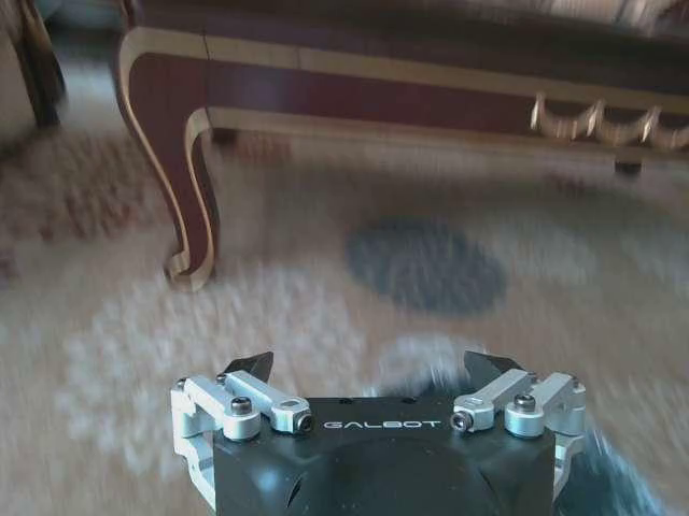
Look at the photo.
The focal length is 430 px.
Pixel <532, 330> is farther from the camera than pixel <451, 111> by 14cm.
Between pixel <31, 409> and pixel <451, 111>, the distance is 71cm.
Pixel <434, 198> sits 119cm from the camera.
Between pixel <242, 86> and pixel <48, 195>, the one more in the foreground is pixel <242, 86>.
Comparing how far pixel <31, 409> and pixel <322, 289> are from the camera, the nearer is pixel <31, 409>.
